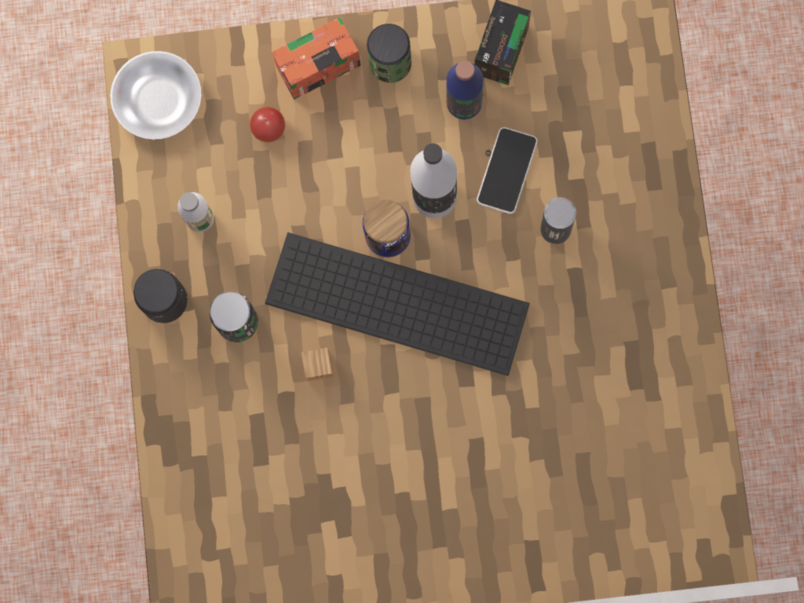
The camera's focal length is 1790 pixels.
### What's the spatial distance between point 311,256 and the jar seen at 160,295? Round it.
0.3 m

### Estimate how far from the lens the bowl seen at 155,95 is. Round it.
3.1 m

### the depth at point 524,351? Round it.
3.0 m

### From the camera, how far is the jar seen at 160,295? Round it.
3.0 m

